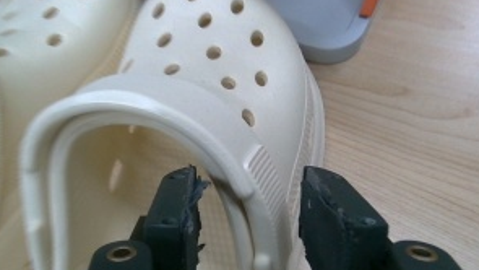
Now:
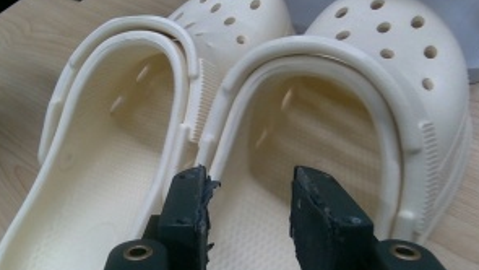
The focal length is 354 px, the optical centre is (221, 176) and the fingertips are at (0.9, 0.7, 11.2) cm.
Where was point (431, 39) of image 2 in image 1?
[254, 23]
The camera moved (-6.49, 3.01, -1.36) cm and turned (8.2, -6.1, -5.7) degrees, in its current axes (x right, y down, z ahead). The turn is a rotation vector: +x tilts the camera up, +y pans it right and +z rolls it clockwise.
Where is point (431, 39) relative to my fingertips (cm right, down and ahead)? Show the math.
Match in image 1: (254, 23)
Lens distortion: small
Corrected for the turn = (254, 23) rotated by (-8.2, 6.1, 5.7) degrees = (302, 84)
Shift in x = 302 - 431 = -129 px
Pixels from centre = 302 - 221 = 81 px
Depth = (focal length * move right - pixels from centre * move ahead) / shift = (354 * (-6.49) - 81 * (-1.36)) / (-129) = (-2297.46 - (-110.16)) / (-129) = -2187.3 / (-129) = 17.0 cm
Right of the camera = (x - centre x) * depth / focal length = (431 - 221) * 17.0 / 354 = 10.1 cm
Down from the camera = (y - centre y) * depth / focal length = (39 - 176) * 17.0 / 354 = -6.6 cm
From the fingertips = (right, down, depth) - fingertips = (10.1, -6.6, 17.0) - (0.9, 0.7, 11.2) = (9.2, -7.3, 5.8) cm
Would closing now pinch that exact spot? no
